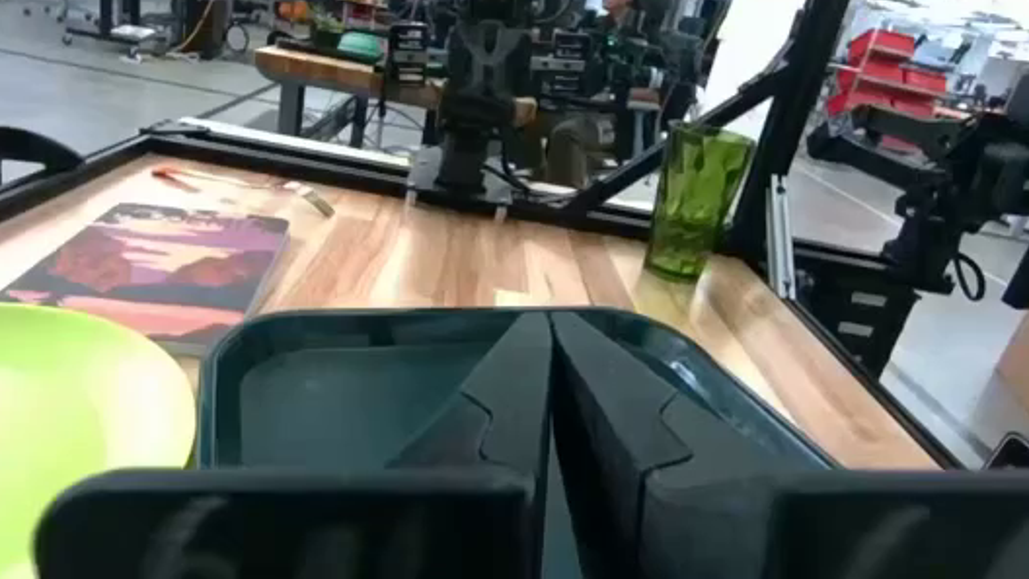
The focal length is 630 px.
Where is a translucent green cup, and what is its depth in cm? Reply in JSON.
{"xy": [708, 151], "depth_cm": 64.9}
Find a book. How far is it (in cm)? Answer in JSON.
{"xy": [162, 268], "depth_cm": 47.7}
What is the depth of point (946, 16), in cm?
461.1
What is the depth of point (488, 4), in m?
0.60
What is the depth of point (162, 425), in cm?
32.3
